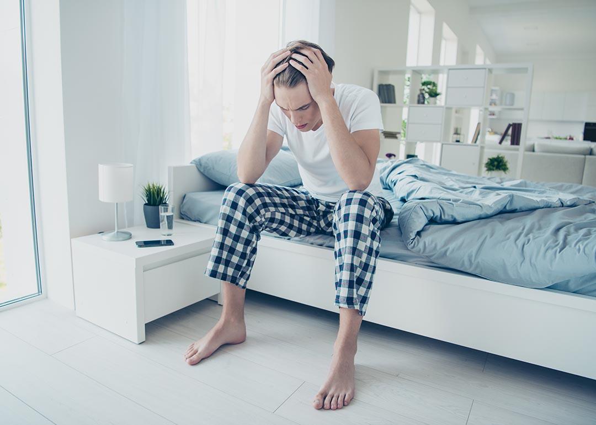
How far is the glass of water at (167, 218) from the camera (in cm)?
178.4
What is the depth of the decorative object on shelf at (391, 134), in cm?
433.6
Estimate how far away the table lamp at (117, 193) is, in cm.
161.0
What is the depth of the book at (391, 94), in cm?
422.7
